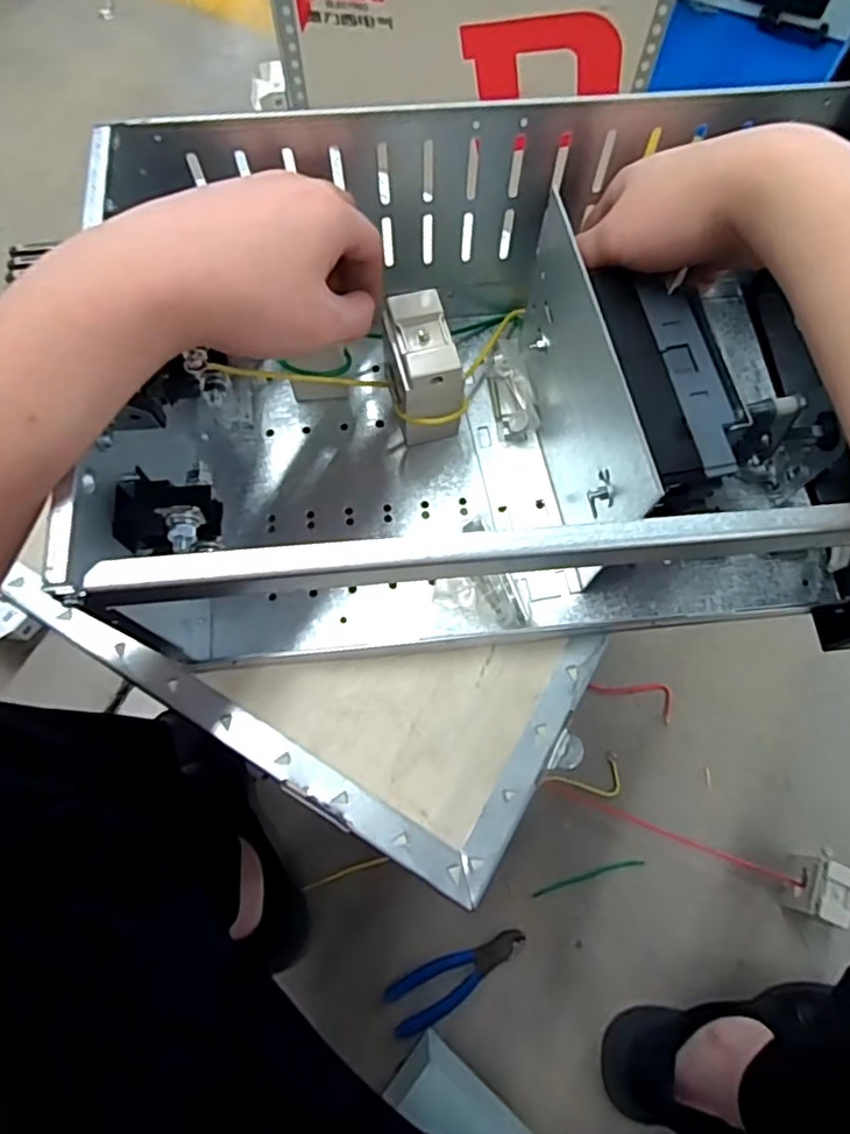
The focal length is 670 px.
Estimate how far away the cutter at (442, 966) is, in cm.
73.7
